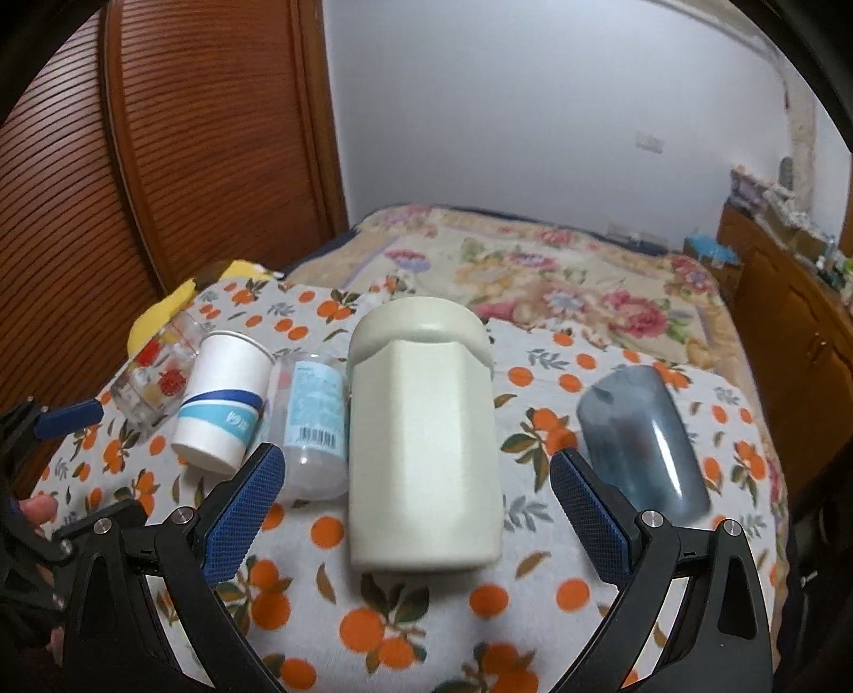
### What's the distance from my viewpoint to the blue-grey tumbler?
5.5 inches.

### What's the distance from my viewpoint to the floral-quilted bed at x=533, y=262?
37.1 inches.

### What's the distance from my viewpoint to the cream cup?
5.2 inches.

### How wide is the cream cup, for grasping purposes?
2.8 inches.

